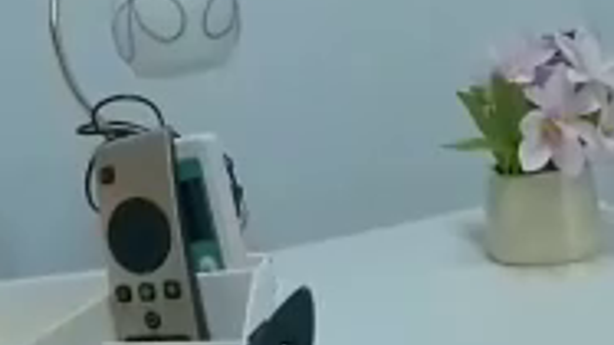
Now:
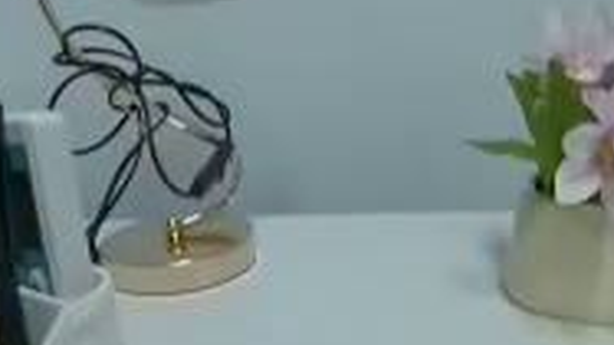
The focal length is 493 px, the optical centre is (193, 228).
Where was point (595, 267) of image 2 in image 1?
[560, 219]
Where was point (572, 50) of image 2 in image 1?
[507, 64]
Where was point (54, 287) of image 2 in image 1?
[225, 265]
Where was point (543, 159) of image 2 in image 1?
[498, 147]
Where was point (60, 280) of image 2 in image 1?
[231, 260]
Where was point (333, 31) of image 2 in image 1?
[267, 95]
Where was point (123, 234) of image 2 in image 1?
hidden
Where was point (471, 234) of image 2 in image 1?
[449, 227]
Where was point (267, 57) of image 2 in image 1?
[211, 127]
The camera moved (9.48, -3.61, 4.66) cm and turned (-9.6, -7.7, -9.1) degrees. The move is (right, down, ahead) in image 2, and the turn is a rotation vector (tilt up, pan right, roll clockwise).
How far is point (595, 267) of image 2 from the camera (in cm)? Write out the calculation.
In image 1: (560, 219)
Lens distortion: too large to triangulate
Depth by eye ≈ 25.8 cm
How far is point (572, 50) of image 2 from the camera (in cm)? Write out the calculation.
In image 1: (507, 64)
Lens distortion: too large to triangulate
Depth by eye ≈ 24.7 cm
